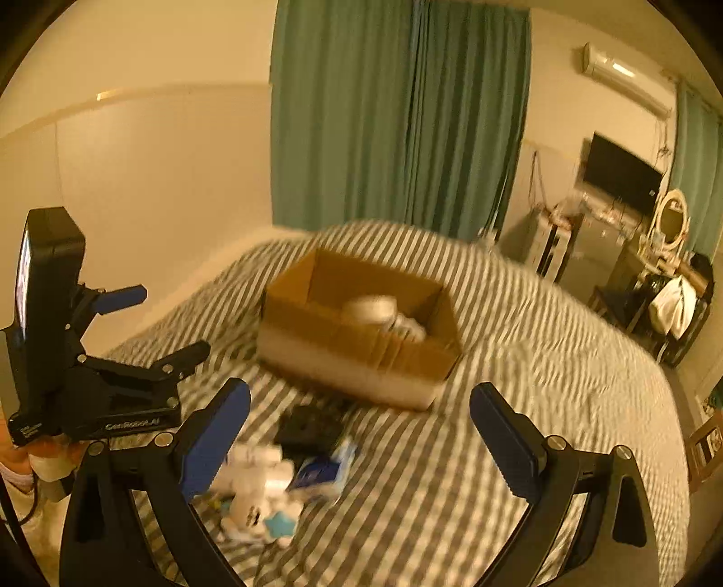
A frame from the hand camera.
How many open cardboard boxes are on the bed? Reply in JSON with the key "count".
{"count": 1}
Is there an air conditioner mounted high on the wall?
Yes, there is.
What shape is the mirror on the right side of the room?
Oval
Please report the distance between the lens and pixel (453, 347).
29.3cm
